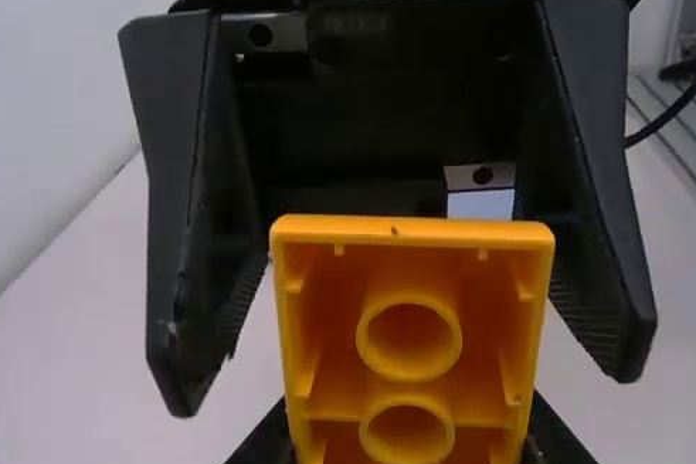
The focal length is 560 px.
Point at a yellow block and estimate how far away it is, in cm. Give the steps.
Location: (411, 317)
Edge pixels: (285, 383), (532, 383)
Span in pixels = 532 − 285 = 247 px
Physical span ≈ 3.3 cm
Distance = focal length × physical span / span in pixels = 560 × 3.3 / 247 = 7.5 cm
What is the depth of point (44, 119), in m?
0.593
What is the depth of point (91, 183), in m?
0.667
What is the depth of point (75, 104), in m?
0.643
